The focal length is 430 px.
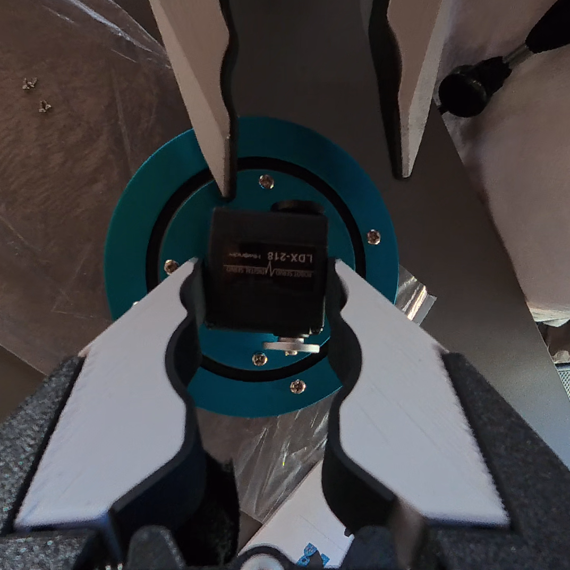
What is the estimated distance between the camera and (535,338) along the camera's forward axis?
0.30m

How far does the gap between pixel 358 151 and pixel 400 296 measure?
0.303ft

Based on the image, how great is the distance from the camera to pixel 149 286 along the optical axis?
0.16 metres

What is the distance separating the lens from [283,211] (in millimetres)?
150

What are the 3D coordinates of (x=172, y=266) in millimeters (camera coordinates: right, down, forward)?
(-44, -6, 164)

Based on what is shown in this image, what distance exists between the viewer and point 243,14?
0.797 feet

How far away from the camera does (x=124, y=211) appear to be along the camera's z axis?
0.16 metres

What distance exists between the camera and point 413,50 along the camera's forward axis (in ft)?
0.45

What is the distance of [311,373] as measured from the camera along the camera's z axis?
172 millimetres

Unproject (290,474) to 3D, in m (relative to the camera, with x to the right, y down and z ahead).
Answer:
(0.003, 0.116, 0.256)

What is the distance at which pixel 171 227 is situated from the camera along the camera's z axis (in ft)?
0.54

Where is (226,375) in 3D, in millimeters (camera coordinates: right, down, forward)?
(-24, 37, 168)

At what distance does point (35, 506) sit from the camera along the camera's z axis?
0.198 feet
